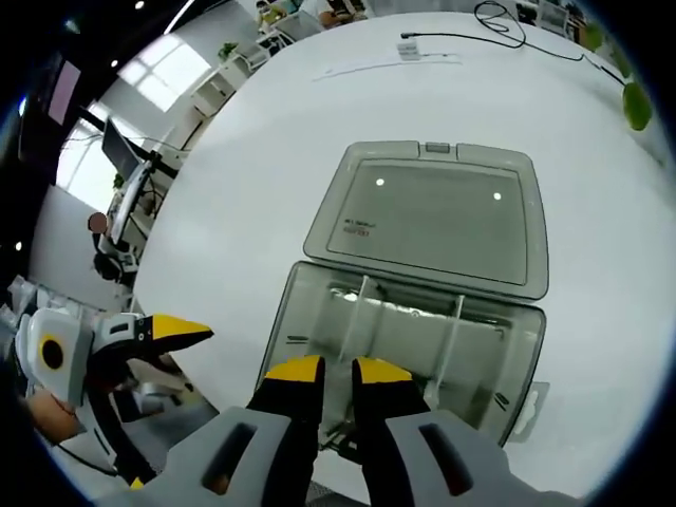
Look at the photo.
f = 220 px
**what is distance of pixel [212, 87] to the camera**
roughly 291 cm

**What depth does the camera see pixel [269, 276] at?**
roughly 22 cm

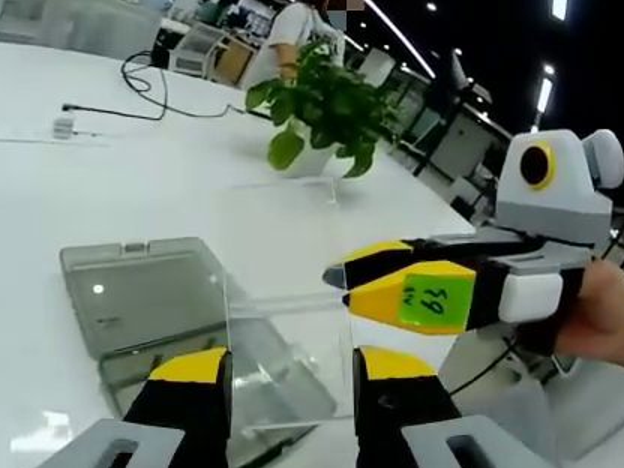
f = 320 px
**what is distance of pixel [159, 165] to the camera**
roughly 47 cm

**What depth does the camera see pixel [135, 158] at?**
roughly 45 cm

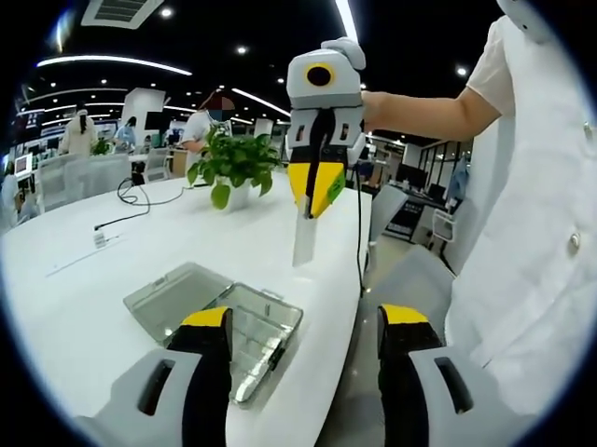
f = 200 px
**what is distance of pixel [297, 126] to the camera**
roughly 19 cm

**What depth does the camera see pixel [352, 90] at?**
roughly 16 cm

